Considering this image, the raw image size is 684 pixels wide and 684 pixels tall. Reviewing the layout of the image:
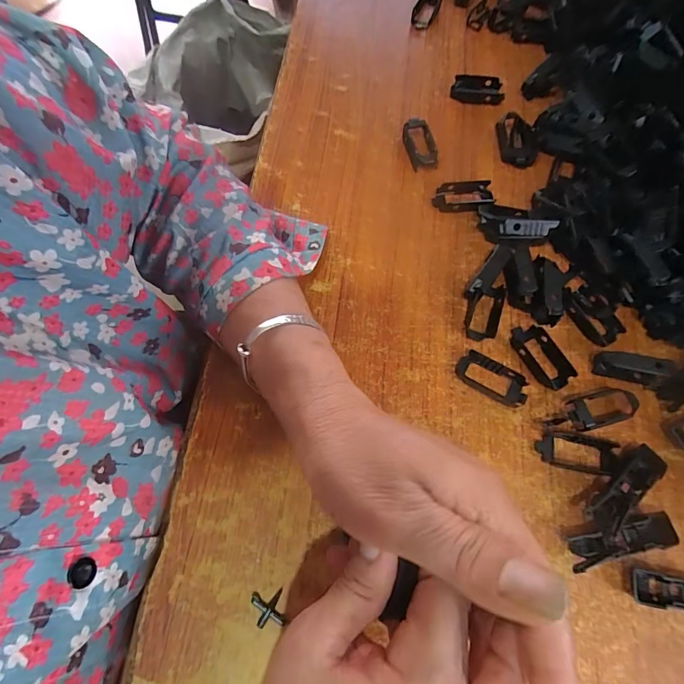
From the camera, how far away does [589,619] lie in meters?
0.232

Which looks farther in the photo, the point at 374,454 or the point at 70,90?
the point at 70,90

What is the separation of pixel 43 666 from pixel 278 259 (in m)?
0.208

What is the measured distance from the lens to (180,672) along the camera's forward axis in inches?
8.50

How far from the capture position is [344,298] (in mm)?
301

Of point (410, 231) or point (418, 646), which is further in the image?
point (410, 231)

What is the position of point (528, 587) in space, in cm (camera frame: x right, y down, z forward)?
(5.9, 7.8, 12.4)

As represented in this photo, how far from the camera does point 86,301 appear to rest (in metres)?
0.199

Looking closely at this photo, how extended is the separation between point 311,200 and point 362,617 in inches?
11.44

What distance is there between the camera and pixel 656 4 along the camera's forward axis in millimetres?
349

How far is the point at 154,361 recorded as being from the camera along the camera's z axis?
0.261 m

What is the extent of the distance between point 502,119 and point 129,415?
15.21 inches

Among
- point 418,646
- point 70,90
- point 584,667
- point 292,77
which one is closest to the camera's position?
point 418,646

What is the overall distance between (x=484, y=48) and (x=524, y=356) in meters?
0.353

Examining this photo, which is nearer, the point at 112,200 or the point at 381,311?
the point at 112,200

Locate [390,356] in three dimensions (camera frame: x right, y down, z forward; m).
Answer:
(0.035, 0.011, 0.285)

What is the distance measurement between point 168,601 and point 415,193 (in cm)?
34.3

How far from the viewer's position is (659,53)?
349 mm

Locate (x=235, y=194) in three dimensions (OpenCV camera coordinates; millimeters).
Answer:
(-67, -92, 247)

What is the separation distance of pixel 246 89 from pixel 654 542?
779 millimetres

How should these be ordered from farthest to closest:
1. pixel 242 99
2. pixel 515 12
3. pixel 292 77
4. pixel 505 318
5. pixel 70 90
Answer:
pixel 242 99, pixel 515 12, pixel 292 77, pixel 505 318, pixel 70 90

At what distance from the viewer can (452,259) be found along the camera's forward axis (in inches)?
12.50

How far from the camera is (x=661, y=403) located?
0.919 feet
